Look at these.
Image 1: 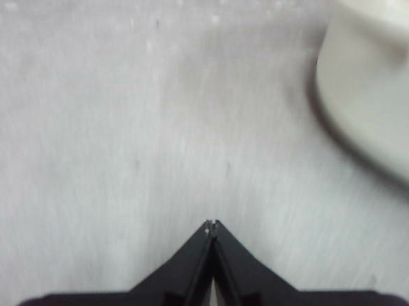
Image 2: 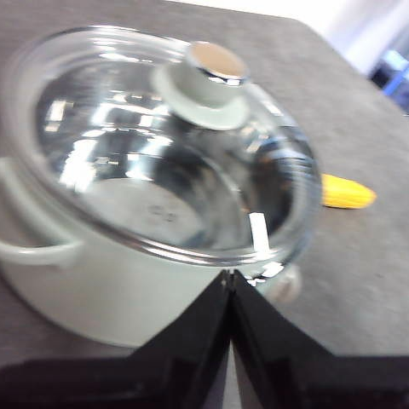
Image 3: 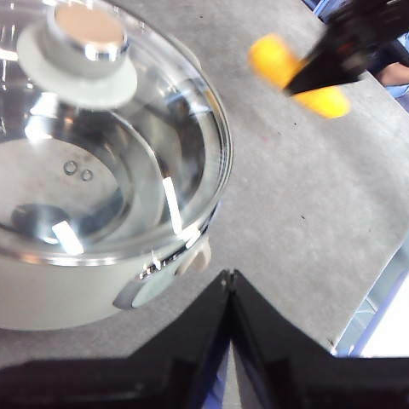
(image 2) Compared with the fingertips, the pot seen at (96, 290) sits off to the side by 0.080 m left.
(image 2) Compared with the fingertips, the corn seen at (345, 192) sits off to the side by 0.160 m right.
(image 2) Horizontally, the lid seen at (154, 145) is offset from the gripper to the left.
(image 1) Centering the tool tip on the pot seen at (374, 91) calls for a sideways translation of 0.105 m right.
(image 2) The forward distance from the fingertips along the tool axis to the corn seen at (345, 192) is 0.393 m.
